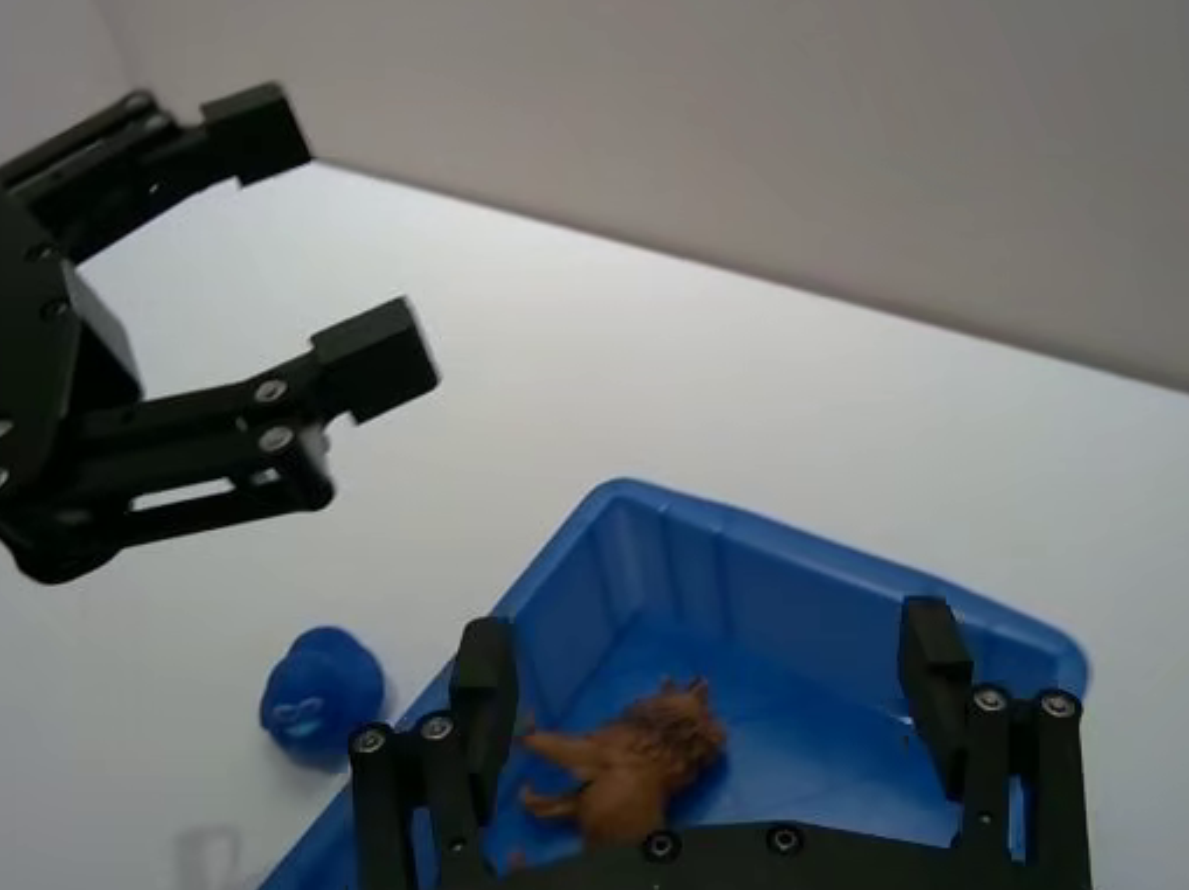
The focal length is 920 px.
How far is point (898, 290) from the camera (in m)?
0.536
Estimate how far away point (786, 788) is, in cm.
32.5
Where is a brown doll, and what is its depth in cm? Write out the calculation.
Pixel: (624, 753)
Edges: (526, 808), (723, 735)
Apparent span = √((723 - 526)² + (808 - 735)²) = 210 px
Physical span ≈ 7.3 cm
Depth = focal length · physical span / apparent span = 920 · 7.3 / 210 = 32.0 cm
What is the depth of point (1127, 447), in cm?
43.6
